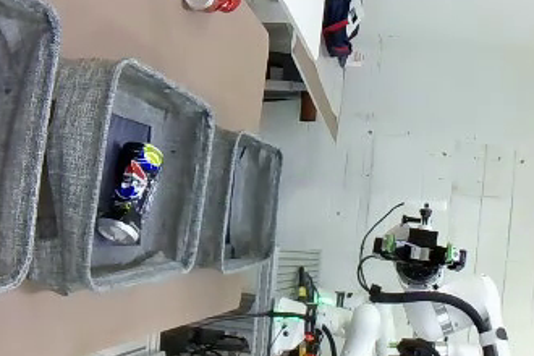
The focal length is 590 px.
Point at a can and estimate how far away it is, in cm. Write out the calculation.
Location: (139, 161)
Endpoints: (114, 243), (145, 144)
Apparent span = sqrt((145 - 114)**2 + (243 - 144)**2) = 104 px
Real span ~ 12.0 cm
Depth = focal length * real span / apparent span = 590 * 12.0 / 104 = 68.1 cm
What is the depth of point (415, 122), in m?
3.640
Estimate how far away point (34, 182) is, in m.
0.413
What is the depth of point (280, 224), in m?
3.734
